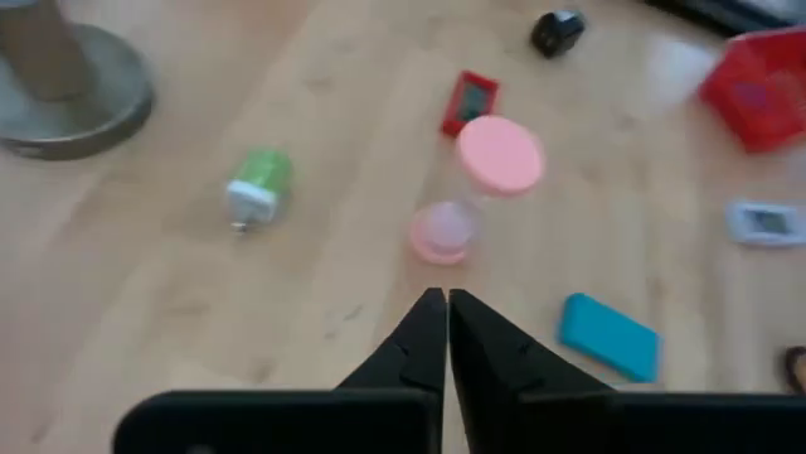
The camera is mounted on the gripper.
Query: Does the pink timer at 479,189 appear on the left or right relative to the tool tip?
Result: Going by the photo, right.
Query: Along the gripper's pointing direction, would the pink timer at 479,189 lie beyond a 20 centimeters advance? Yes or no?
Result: No.
